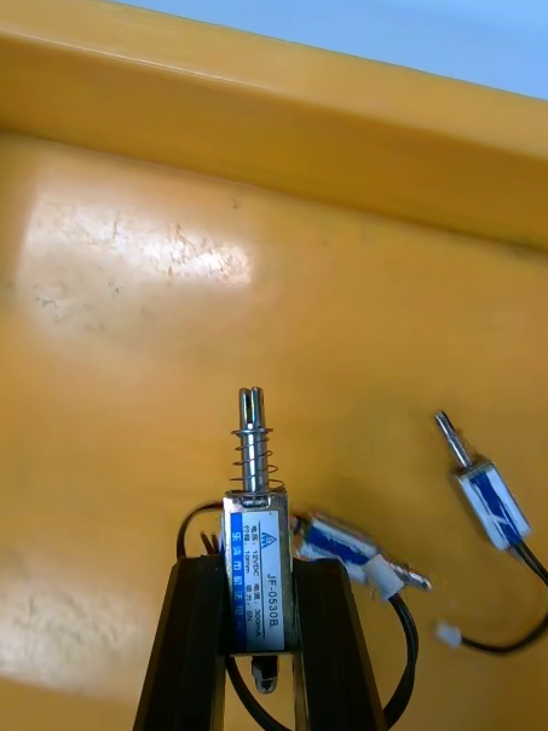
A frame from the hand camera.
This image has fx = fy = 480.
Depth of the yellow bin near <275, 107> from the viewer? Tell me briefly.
The camera is 13 centimetres from the yellow bin near <275, 107>.

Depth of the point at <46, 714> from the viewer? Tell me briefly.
The camera is 20 centimetres from the point at <46, 714>.

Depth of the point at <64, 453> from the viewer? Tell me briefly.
The camera is 19 centimetres from the point at <64, 453>.

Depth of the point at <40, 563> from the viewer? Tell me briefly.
The camera is 19 centimetres from the point at <40, 563>.

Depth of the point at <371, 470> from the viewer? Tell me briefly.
The camera is 19 centimetres from the point at <371, 470>.

